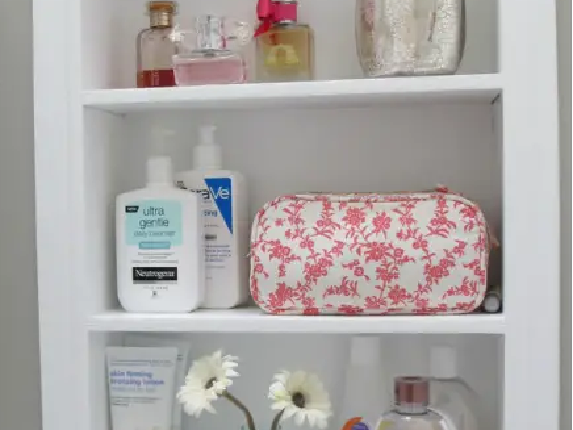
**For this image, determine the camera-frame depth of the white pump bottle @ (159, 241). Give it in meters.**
1.438 m

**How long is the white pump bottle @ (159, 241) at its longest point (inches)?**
7.2 in

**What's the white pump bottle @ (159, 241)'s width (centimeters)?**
8.6 cm

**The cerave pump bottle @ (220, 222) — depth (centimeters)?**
146.6 cm

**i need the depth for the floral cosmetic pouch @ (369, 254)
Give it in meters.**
1.383 m

